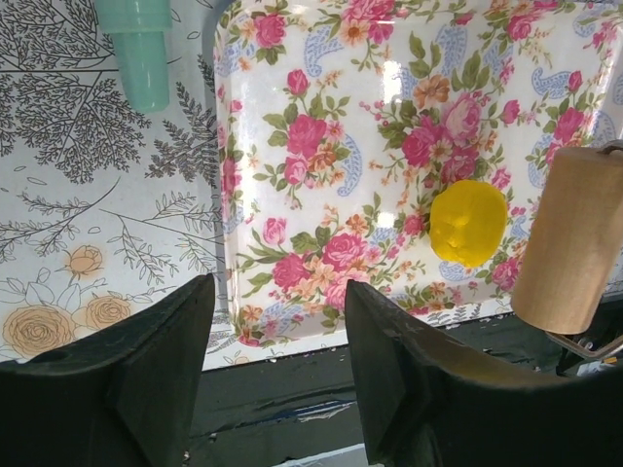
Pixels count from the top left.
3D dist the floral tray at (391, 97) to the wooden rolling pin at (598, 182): 4.6 inches
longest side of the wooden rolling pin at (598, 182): 3.7 inches
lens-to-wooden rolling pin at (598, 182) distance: 7.5 inches
